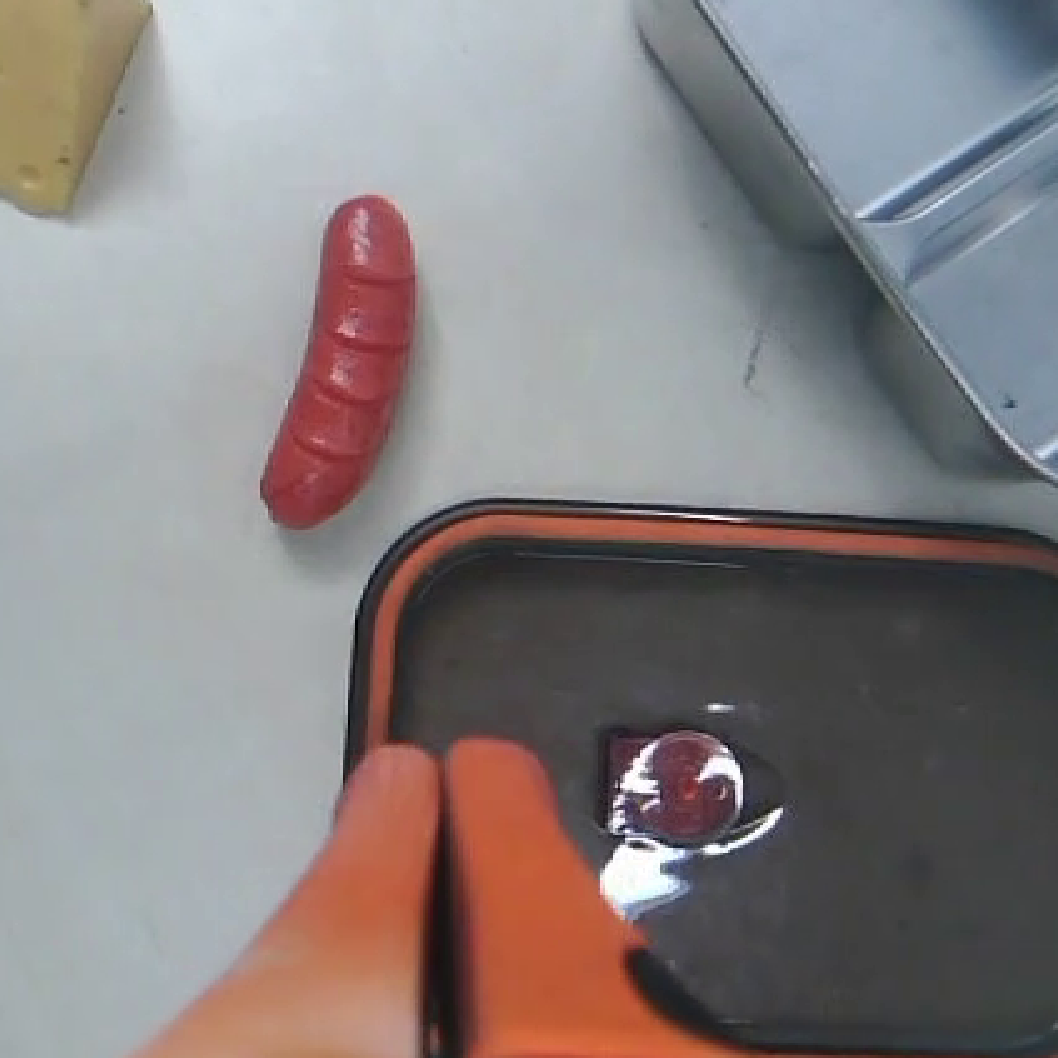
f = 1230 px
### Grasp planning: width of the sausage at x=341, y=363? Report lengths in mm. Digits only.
29

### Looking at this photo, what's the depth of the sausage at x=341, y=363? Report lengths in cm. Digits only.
33.1

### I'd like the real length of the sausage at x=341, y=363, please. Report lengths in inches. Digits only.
3.7

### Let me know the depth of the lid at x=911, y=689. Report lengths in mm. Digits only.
356

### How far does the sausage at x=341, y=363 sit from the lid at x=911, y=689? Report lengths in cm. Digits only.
18.7

